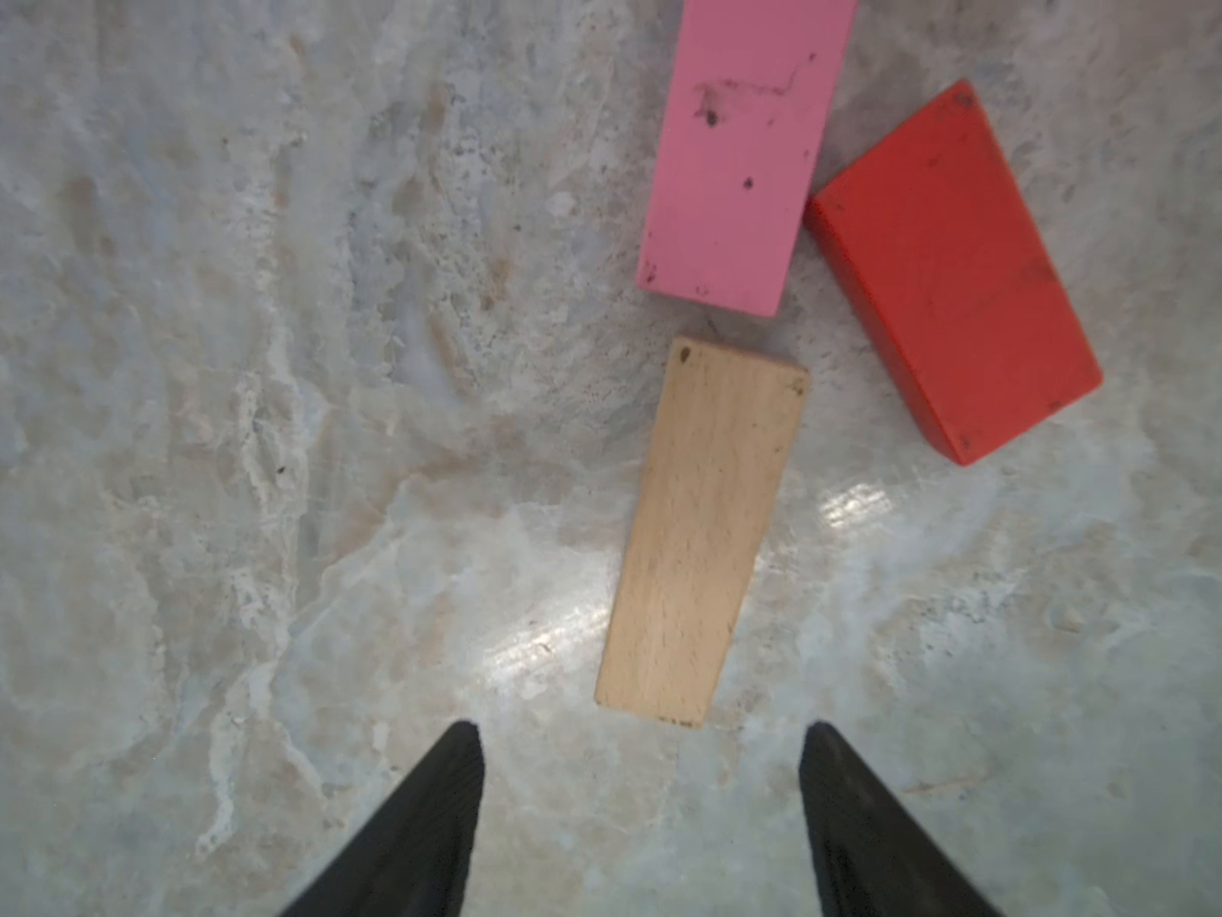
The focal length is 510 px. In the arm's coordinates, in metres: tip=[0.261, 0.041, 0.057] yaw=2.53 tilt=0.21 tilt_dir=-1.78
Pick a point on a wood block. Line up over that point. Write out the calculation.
Wood block: at (702, 531)
Going straight down, the gripper lands at: (661, 633)
Error right in the picture: about 0.009 m
Error up in the picture: about 0.027 m
Picture right, in the arm's axes = (cos(yaw), sin(yaw)) = (cos(2.53), sin(2.53)) = (-0.819, 0.574)
Picture up, in the arm's axes = (-sin(yaw), cos(yaw)) = (-0.574, -0.819)
Move = error right * picture right + error up * picture up = 0.009 * (-0.819, 0.574) + 0.027 * (-0.574, -0.819) = (-0.023, -0.017) m
Goal = tip + move = (0.261, 0.041) + (-0.023, -0.017) = (0.238, 0.024) m
Length of the move = sqrt((-0.023)^2 + (-0.017)^2) = 0.029 m
Lined up to begin with (within 0.02 m)? 0.029 >= 0.02, so no
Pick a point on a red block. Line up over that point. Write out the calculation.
Red block: at (952, 268)
Going straight down, the gripper lands at: (661, 633)
Error right in the picture: about 0.055 m
Error up in the picture: about 0.081 m
Picture right, in the arm's axes = (cos(yaw), sin(yaw)) = (cos(2.53), sin(2.53)) = (-0.819, 0.574)
Picture up, in the arm's axes = (-sin(yaw), cos(yaw)) = (-0.574, -0.819)
Move = error right * picture right + error up * picture up = 0.055 * (-0.819, 0.574) + 0.081 * (-0.574, -0.819) = (-0.092, -0.035) m
Goal = tip + move = (0.261, 0.041) + (-0.092, -0.035) = (0.169, 0.006) m
Length of the move = sqrt((-0.092)^2 + (-0.035)^2) = 0.098 m
Lined up to begin with (within 0.02 m)? 0.098 >= 0.02, so no
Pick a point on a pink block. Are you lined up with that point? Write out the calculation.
Pink block: at (742, 151)
Going straight down, the gripper lands at: (661, 633)
Error right in the picture: about 0.015 m
Error up in the picture: about 0.101 m
Picture right, in the arm's axes = (cos(yaw), sin(yaw)) = (cos(2.53), sin(2.53)) = (-0.819, 0.574)
Picture up, in the arm's axes = (-sin(yaw), cos(yaw)) = (-0.574, -0.819)
Move = error right * picture right + error up * picture up = 0.015 * (-0.819, 0.574) + 0.101 * (-0.574, -0.819) = (-0.070, -0.074) m
Goal = tip + move = (0.261, 0.041) + (-0.070, -0.074) = (0.191, -0.033) m
Length of the move = sqrt((-0.070)^2 + (-0.074)^2) = 0.102 m
Lined up (within 0.02 m)? 0.102 >= 0.02, so no
